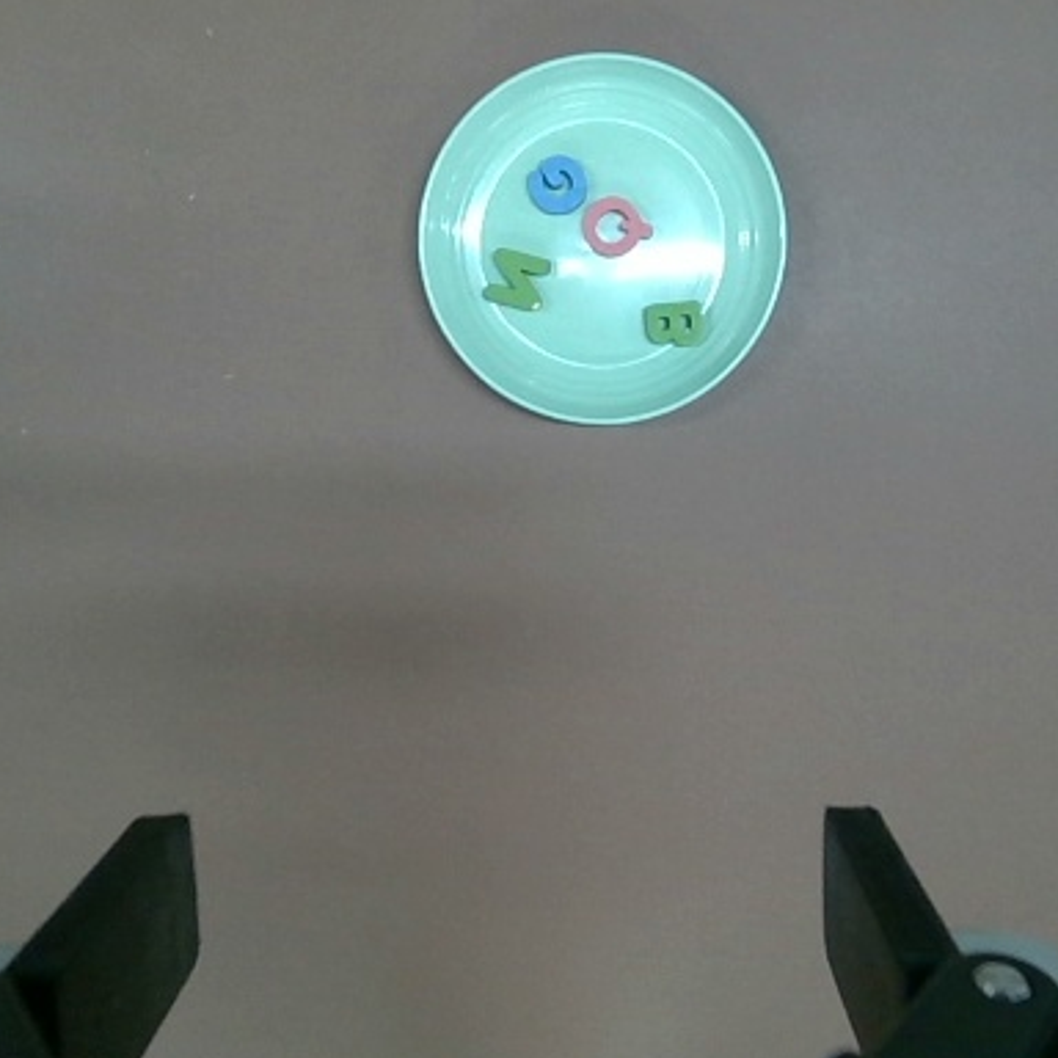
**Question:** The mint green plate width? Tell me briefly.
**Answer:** About 19.7 centimetres.

